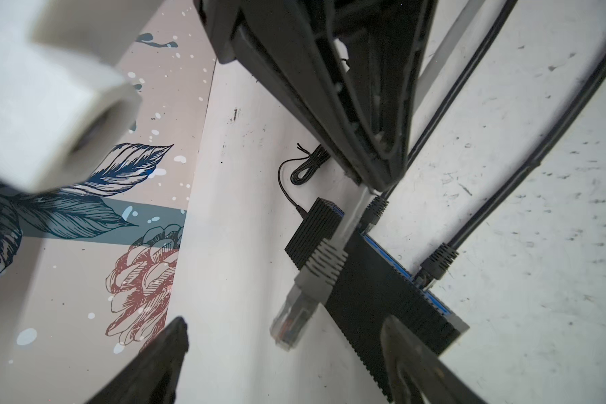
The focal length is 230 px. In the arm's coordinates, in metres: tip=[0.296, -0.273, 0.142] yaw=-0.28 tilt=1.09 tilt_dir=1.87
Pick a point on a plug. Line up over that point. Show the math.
Plug: at (291, 320)
Spot straight below the gripper: (279, 328)
Error right in the picture ≈ 0.006 m
Error up in the picture ≈ 0.004 m
Picture right, in the arm's axes = (cos(yaw), sin(yaw)) = (cos(-0.28), sin(-0.28)) = (0.961, -0.276)
Picture up, in the arm's axes = (-sin(yaw), cos(yaw)) = (0.276, 0.961)
Move = error right × picture right + error up × picture up = 0.006 × (0.961, -0.276) + 0.004 × (0.276, 0.961) = (0.007, 0.002) m
New position = tip + move = (0.296, -0.273) + (0.007, 0.002) = (0.303, -0.271) m
Distance to move = √(0.007² + 0.002²) = 0.007 m
Lined up to begin with (within 0.02 m)? 0.007 < 0.02, so yes
